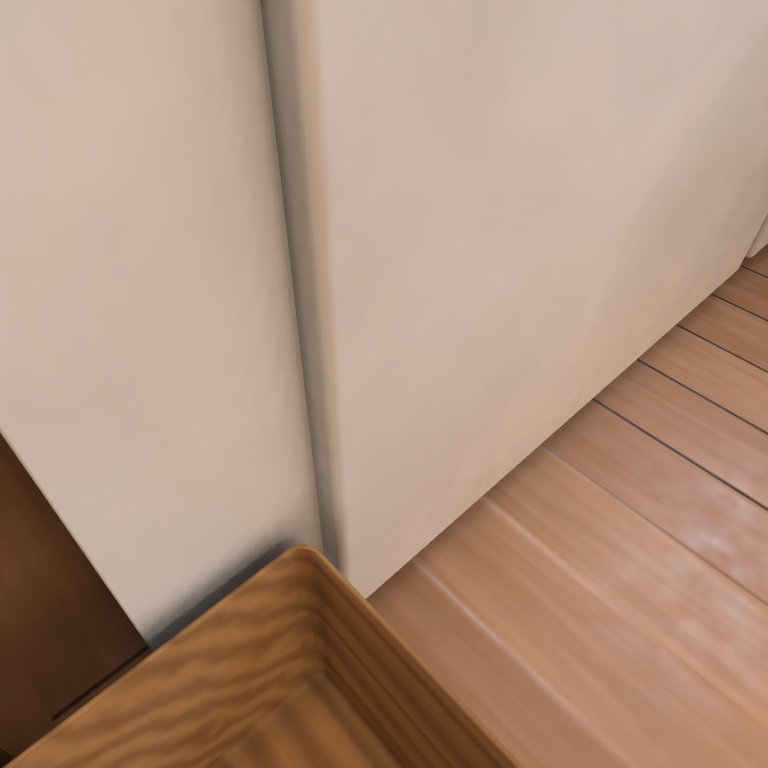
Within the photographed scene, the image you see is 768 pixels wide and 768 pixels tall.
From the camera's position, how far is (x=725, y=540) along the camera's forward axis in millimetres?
815

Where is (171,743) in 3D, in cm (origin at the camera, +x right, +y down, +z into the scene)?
(-18.8, 31.8, 53.4)

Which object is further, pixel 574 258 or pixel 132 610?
pixel 574 258

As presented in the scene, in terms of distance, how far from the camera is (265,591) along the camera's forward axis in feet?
1.685

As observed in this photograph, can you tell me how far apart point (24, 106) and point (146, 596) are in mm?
342

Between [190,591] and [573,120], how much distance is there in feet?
1.525

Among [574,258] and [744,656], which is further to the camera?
[744,656]

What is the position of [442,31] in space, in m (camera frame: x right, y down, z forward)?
(0.030, -0.179, 0.307)

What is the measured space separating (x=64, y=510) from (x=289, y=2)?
0.287 meters

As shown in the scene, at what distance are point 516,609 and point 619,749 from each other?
0.174 meters

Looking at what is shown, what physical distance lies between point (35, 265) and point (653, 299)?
0.800 metres

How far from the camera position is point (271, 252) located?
1.140 feet

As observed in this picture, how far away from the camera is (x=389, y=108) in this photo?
0.310 m

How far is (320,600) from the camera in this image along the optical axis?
1.840 ft

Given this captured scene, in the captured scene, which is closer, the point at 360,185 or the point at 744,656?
the point at 360,185

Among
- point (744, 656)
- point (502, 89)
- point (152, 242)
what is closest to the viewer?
point (152, 242)

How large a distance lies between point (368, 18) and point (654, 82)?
33.4 centimetres

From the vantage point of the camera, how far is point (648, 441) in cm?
93.3

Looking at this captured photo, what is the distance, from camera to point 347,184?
1.044 ft

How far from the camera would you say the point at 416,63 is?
306mm

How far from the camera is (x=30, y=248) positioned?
0.253 meters

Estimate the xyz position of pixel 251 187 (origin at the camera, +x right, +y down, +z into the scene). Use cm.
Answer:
(-6.9, -10.2, 31.4)

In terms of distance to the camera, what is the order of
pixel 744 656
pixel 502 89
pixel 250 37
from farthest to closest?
pixel 744 656 → pixel 502 89 → pixel 250 37
